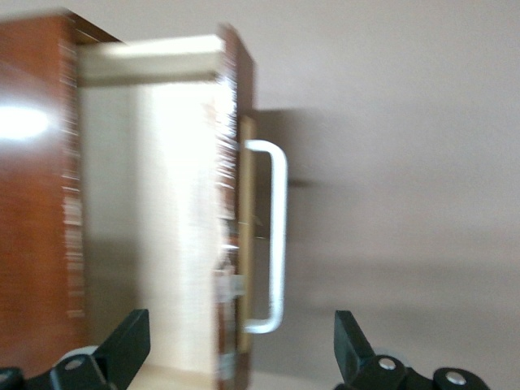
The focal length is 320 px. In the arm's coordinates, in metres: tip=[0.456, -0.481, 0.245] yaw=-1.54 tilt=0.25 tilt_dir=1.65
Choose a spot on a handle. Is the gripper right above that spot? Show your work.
Handle: pixel (279, 247)
Going straight down, the gripper lands at: (303, 227)
Error right in the picture ≈ -0.002 m
Error up in the picture ≈ 0.011 m (measured in the arm's xy plane; from this camera angle, the point appears below the landing spot)
Picture right, in the arm's axes = (cos(yaw), sin(yaw)) = (cos(-1.54), sin(-1.54)) = (0.031, -1.000)
Picture up, in the arm's axes = (-sin(yaw), cos(yaw)) = (1.000, 0.031)
Move = error right × picture right + error up × picture up = -0.002 × (0.031, -1.000) + 0.011 × (1.000, 0.031) = (0.011, 0.002) m
Goal = tip + move = (0.456, -0.481) + (0.011, 0.002) = (0.467, -0.479) m
Distance to move = √(0.011² + 0.002²) = 0.011 m
Lined up (within 0.02 m)? 0.011 < 0.02, so yes
